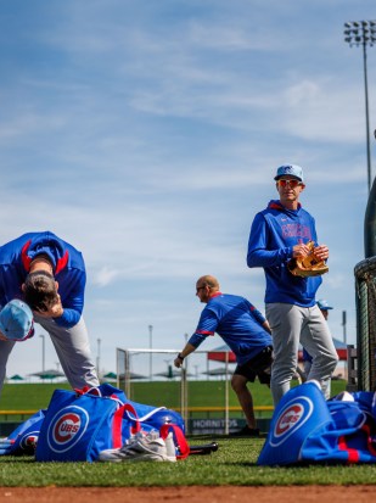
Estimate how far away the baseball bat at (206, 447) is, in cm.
763.3
